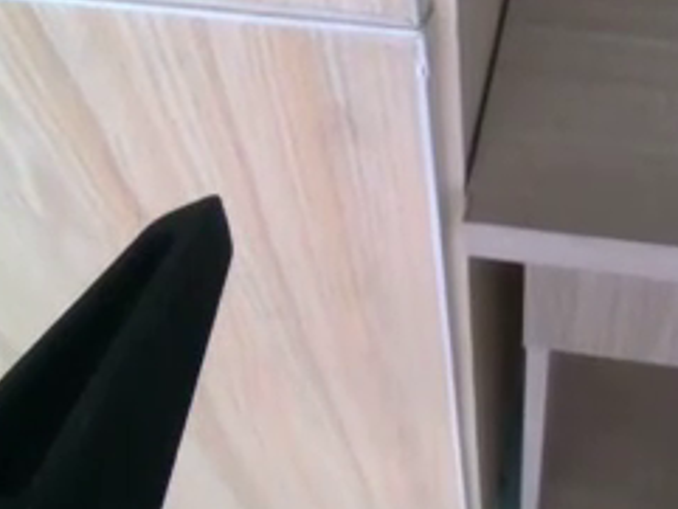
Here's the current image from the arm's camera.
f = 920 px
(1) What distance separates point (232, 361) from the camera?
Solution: 0.614 m
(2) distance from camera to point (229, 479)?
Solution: 0.823 m
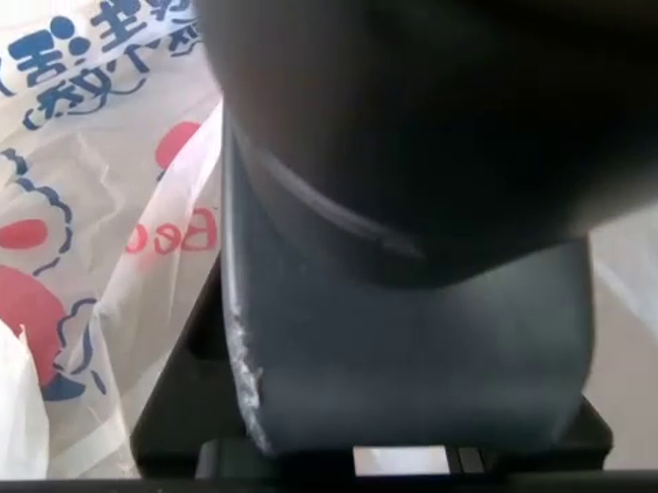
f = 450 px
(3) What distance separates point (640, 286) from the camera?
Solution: 0.171 m
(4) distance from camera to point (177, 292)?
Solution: 0.144 m
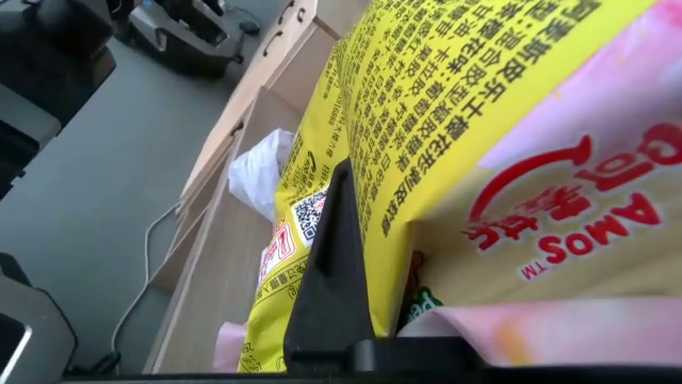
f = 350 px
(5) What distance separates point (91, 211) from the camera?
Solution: 1.198 m
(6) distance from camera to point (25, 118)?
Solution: 0.429 m
